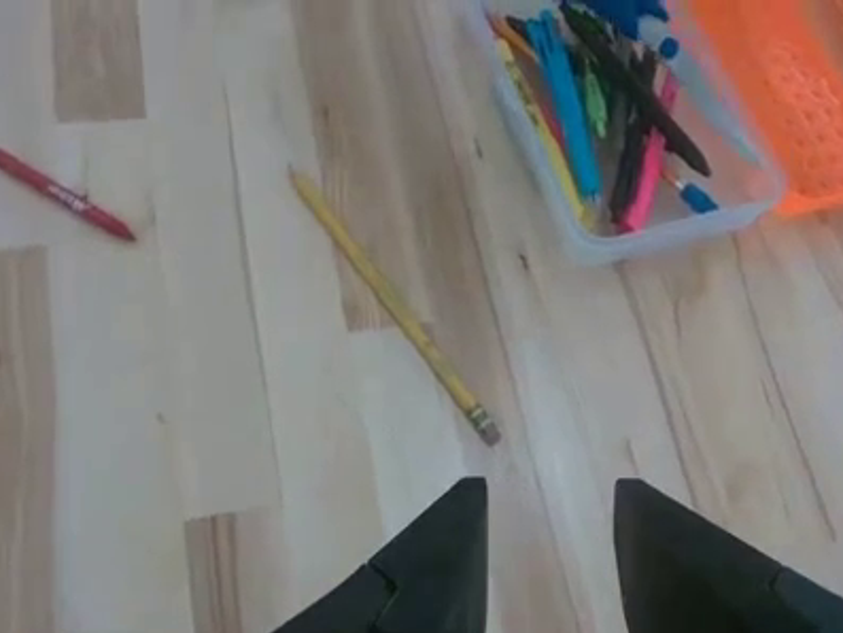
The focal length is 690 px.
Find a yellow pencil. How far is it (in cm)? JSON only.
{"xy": [306, 190], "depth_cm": 37.6}
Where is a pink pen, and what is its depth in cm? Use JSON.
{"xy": [638, 213], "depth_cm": 38.7}
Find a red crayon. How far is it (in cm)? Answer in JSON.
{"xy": [43, 183], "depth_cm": 35.0}
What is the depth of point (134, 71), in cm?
38.8
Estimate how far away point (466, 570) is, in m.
0.076
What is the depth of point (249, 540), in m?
0.310
